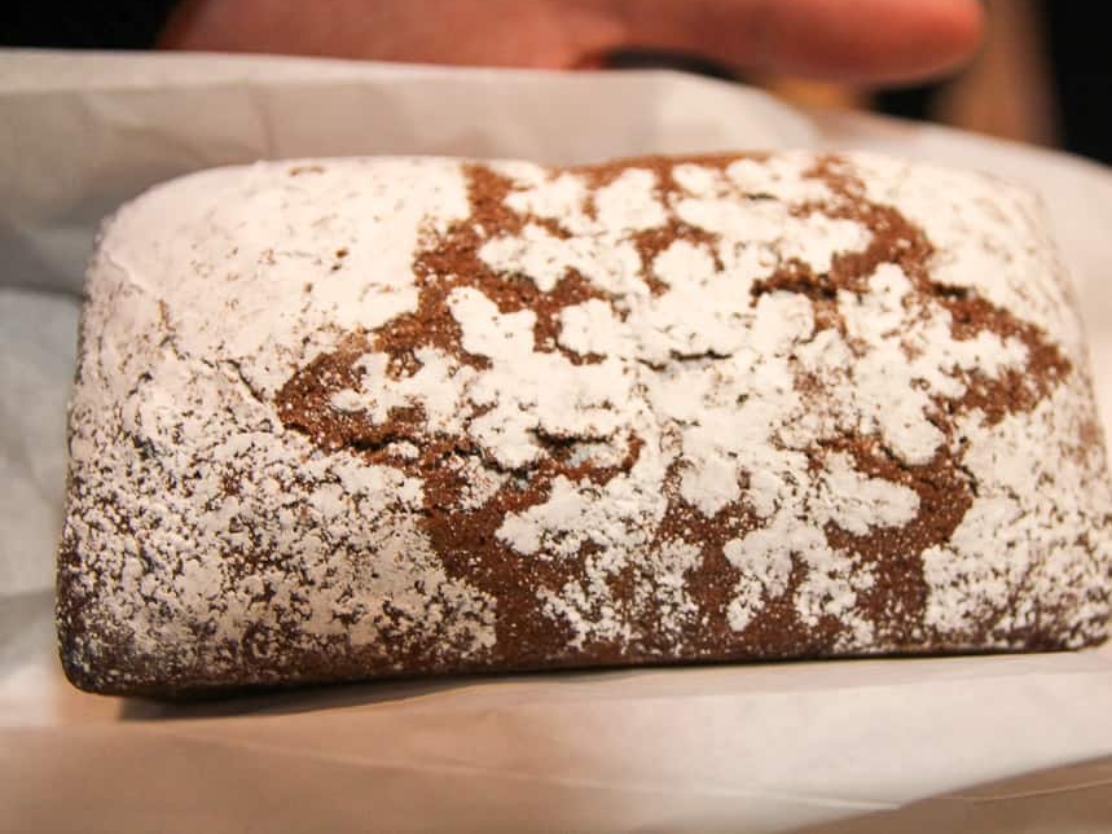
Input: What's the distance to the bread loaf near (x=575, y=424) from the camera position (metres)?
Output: 0.20 m
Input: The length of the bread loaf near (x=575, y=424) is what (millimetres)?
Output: 160 mm
